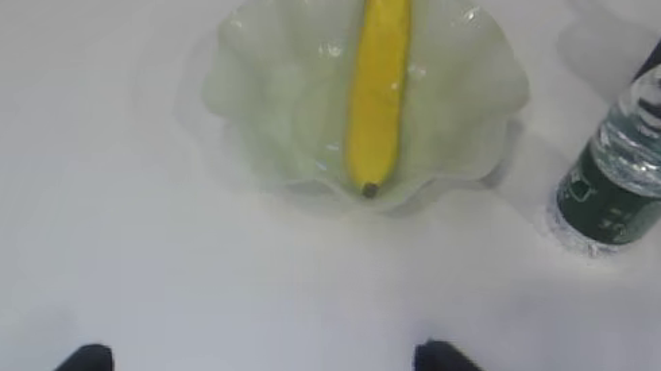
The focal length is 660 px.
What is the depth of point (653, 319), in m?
0.42
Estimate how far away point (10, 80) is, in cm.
53.4
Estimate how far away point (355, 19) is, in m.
0.51
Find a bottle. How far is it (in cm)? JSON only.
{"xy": [623, 180], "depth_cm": 37.0}
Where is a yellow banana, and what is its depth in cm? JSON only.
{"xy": [383, 41], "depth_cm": 48.0}
